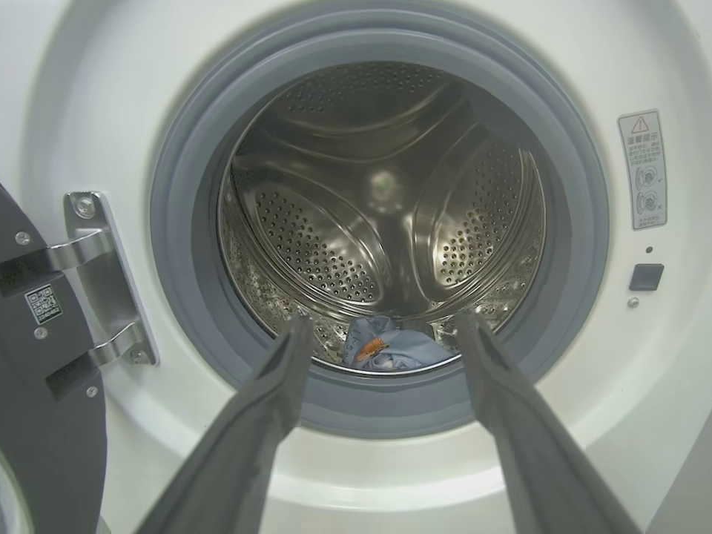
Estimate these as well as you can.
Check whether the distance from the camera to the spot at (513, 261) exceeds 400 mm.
yep
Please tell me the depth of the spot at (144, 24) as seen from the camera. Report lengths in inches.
8
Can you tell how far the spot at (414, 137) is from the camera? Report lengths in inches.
20
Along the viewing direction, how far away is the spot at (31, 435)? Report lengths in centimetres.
22
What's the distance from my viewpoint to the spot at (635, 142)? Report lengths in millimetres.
217
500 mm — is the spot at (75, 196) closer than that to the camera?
yep
